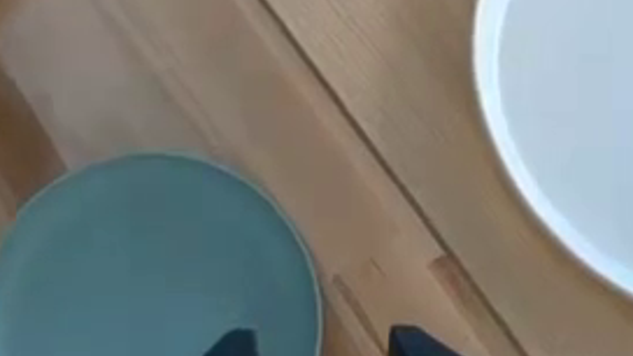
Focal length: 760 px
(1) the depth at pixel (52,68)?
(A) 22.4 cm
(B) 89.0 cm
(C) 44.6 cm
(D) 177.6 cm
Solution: C
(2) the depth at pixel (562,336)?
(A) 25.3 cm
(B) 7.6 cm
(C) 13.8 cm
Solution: A
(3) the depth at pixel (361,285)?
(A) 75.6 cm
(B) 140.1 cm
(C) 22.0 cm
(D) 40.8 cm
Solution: D
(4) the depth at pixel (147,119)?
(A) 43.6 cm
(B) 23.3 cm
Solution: A
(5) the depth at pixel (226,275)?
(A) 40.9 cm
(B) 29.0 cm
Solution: A
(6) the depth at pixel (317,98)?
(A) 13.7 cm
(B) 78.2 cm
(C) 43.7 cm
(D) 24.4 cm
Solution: C
